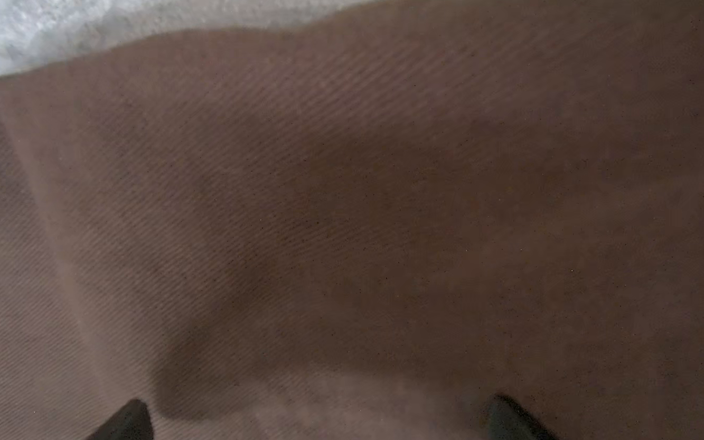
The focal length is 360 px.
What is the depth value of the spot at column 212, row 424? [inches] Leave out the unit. 4.4
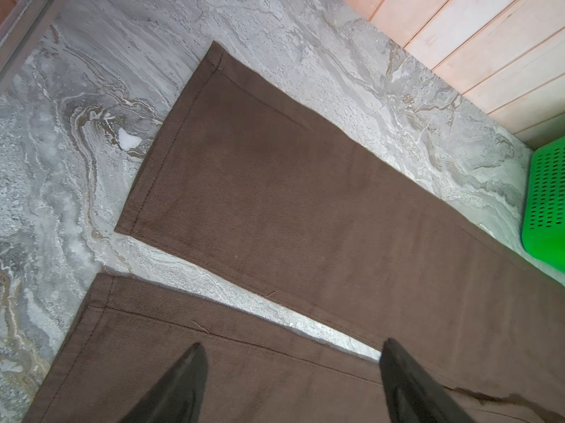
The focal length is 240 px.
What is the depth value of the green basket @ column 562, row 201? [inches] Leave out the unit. 13.6
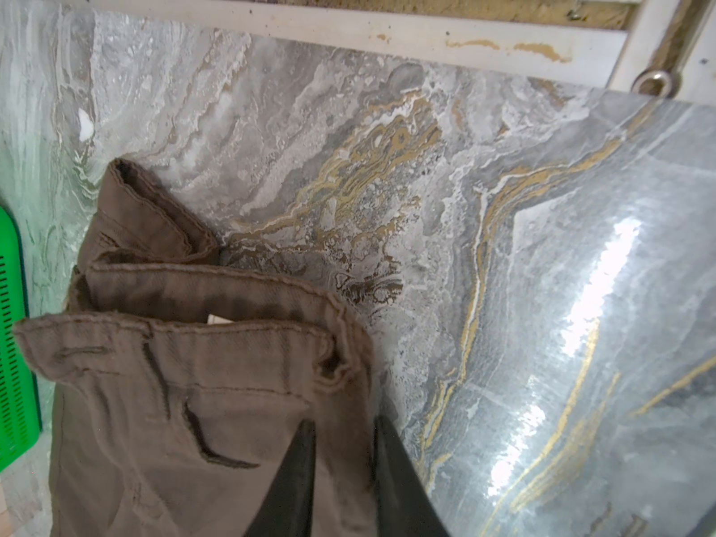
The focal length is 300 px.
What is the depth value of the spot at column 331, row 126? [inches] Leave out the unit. 5.6
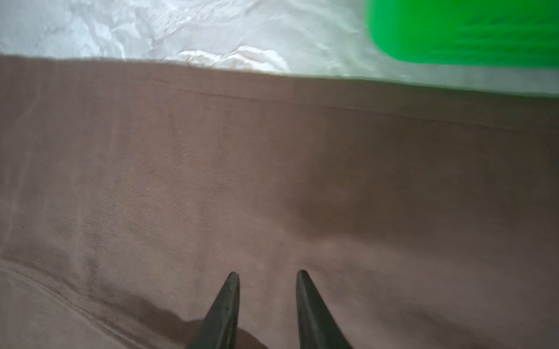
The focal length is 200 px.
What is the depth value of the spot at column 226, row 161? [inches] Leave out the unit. 6.3
